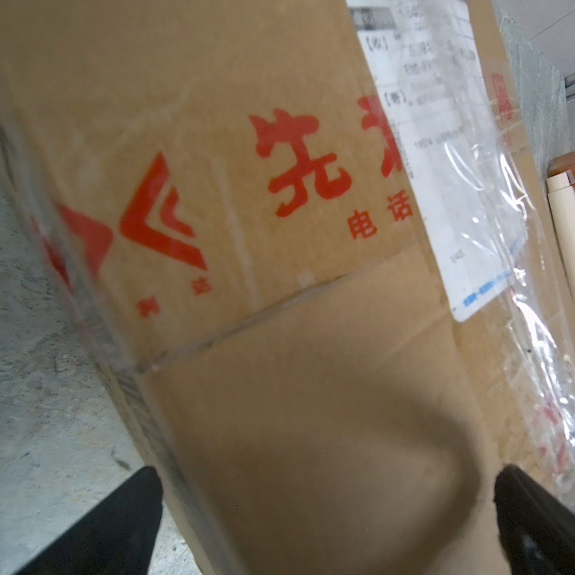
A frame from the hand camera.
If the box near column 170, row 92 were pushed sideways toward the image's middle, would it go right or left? right
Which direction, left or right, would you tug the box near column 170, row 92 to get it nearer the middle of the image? right
